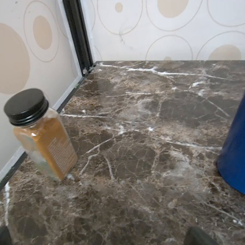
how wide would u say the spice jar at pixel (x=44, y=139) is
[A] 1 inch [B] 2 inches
[B] 2 inches
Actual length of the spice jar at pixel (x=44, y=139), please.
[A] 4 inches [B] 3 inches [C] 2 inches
[A] 4 inches
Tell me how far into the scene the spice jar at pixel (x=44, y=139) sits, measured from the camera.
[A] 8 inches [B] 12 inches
[A] 8 inches
